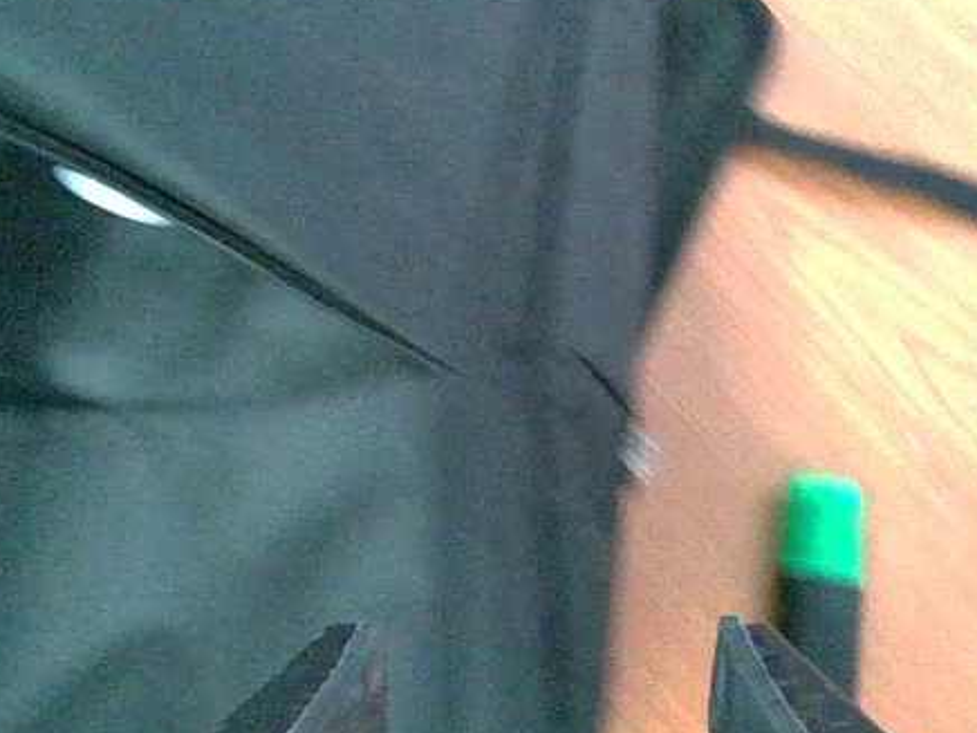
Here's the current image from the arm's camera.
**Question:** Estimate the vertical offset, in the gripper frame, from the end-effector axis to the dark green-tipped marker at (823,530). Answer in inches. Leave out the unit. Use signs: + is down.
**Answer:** +3.9

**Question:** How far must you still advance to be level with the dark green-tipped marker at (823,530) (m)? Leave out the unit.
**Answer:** 0.160

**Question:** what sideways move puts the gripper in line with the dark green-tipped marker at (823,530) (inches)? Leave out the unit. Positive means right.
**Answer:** +3.4

